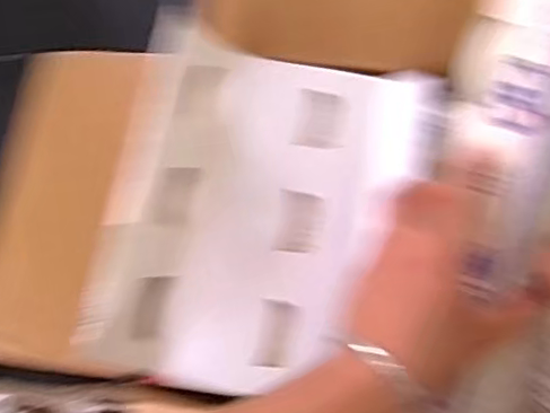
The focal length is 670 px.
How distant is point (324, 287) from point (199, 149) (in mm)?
148

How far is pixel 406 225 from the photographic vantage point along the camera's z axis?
1.235 feet

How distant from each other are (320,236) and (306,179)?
0.156 ft

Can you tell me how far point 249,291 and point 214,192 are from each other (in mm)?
84

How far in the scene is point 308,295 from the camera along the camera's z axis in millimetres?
505

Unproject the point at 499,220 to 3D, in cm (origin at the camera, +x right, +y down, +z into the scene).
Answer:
(12.9, 0.8, 38.6)

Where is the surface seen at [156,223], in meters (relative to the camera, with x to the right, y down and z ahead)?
(-0.091, 0.014, 0.510)

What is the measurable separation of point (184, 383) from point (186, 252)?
98mm

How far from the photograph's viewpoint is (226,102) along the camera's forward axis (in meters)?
0.55

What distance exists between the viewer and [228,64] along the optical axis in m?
0.55

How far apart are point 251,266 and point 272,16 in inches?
9.25

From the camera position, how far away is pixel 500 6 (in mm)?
386

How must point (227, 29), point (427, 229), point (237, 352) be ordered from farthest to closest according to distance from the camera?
1. point (227, 29)
2. point (237, 352)
3. point (427, 229)

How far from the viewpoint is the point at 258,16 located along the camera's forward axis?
1.955 feet

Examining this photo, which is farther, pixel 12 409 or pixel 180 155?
pixel 12 409

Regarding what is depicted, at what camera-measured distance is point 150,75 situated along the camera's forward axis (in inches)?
20.24

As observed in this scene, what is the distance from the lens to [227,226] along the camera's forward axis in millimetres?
516

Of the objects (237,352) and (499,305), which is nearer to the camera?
(499,305)

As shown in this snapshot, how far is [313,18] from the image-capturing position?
60.8 cm

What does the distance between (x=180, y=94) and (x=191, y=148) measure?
0.04 m

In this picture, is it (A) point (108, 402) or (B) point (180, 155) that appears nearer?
(B) point (180, 155)

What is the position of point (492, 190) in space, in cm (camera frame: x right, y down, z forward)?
(12.5, -0.9, 38.8)

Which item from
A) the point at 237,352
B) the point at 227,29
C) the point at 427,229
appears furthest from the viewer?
the point at 227,29
